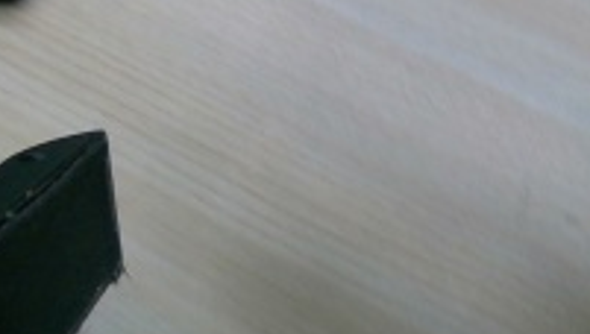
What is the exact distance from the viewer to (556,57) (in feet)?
0.45

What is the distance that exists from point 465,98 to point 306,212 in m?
0.04

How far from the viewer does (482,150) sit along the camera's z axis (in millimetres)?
132

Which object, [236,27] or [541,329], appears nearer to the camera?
[541,329]

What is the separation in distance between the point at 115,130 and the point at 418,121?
6.6 cm

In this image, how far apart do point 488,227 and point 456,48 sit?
4.1 cm

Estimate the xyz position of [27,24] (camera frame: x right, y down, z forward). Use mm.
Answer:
(-62, -33, 154)

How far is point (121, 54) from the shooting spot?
0.488 ft

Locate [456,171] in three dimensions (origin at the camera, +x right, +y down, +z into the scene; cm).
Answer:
(3.4, 0.1, 13.2)

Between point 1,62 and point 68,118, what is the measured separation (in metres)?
0.02

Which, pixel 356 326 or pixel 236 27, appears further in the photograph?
pixel 236 27

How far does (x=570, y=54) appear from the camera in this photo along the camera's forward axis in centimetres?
13.6

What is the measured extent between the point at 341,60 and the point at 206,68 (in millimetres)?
30

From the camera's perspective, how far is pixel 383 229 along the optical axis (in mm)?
130

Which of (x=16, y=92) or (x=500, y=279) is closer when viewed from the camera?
(x=500, y=279)

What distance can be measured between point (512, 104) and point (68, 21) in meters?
0.10

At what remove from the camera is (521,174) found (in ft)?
0.43

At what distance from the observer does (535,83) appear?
0.14 meters

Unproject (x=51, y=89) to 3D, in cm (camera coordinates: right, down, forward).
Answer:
(-5.4, -1.8, 14.8)

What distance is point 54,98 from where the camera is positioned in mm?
147

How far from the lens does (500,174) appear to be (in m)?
0.13
